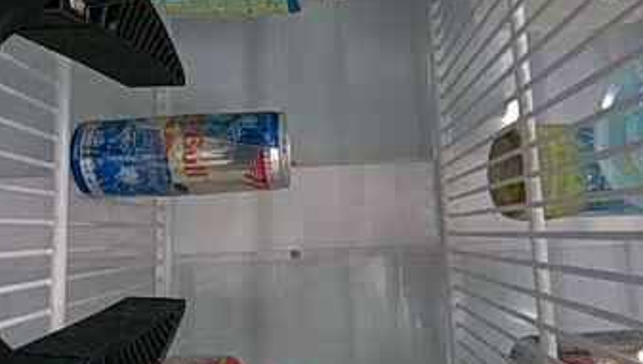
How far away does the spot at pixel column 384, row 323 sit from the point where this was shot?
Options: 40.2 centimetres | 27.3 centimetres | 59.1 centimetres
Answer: 40.2 centimetres
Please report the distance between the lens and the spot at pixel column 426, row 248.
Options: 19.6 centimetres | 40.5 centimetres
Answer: 40.5 centimetres
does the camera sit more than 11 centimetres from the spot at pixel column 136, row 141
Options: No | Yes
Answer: Yes
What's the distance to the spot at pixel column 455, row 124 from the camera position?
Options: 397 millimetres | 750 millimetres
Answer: 397 millimetres
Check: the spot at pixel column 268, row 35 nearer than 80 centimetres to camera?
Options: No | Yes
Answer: Yes
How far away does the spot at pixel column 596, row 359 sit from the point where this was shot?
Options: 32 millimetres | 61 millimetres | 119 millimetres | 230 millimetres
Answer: 230 millimetres
